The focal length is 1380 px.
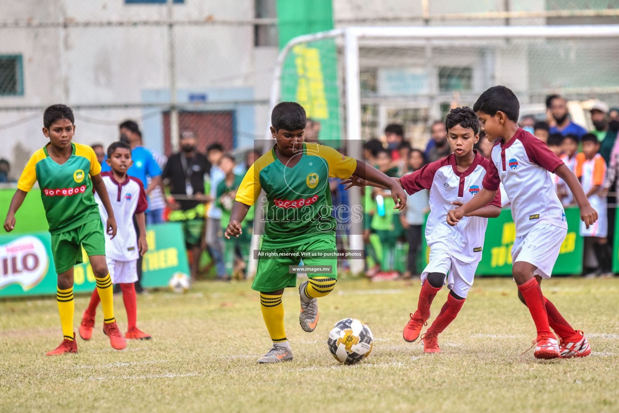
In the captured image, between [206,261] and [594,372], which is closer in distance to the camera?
[594,372]

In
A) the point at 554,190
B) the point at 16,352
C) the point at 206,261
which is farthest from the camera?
the point at 206,261

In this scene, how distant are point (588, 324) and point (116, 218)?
4761 mm

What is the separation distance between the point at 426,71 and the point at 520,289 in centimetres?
2176

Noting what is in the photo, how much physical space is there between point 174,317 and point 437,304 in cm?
305

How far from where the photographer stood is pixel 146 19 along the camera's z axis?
35500 millimetres

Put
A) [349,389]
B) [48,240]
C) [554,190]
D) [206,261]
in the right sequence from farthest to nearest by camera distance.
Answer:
1. [206,261]
2. [48,240]
3. [554,190]
4. [349,389]

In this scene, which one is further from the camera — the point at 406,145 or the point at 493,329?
the point at 406,145

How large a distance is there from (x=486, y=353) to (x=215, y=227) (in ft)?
46.2

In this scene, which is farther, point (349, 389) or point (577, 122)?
point (577, 122)

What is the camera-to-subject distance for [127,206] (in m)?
13.9

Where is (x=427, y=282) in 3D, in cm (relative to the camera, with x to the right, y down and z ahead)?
(87, 56, 1016)

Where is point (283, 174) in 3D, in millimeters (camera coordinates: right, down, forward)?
(-178, -220, 9641)

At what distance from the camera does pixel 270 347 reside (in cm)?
1109

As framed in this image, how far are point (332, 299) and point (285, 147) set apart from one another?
27.2 ft

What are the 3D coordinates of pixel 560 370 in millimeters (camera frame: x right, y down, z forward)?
(1527, 993, 8406)

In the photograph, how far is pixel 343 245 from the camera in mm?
23031

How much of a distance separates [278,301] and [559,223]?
80.9 inches

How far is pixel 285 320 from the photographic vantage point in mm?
14516

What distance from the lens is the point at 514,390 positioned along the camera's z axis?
24.4 feet

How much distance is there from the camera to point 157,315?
16125 mm

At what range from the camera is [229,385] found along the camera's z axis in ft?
26.8

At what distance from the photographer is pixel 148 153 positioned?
1814cm
